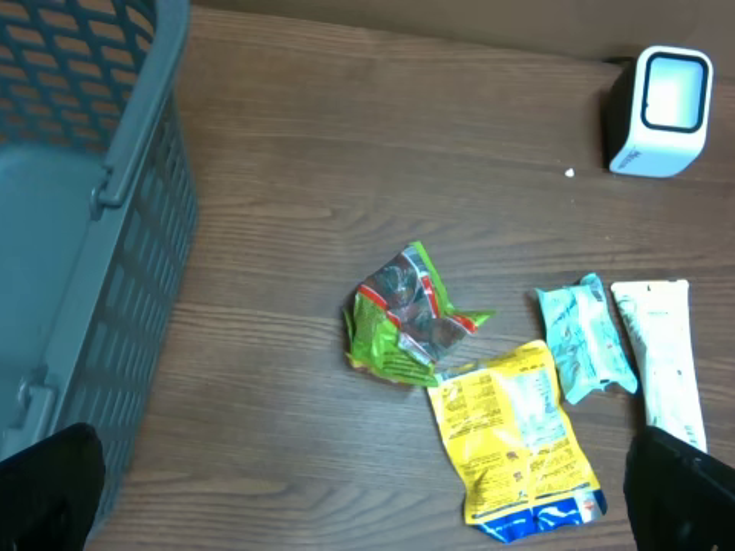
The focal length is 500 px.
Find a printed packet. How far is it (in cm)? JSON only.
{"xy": [408, 326], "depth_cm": 47.5}
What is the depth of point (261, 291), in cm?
52.0
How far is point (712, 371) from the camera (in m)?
0.54
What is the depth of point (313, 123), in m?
0.58
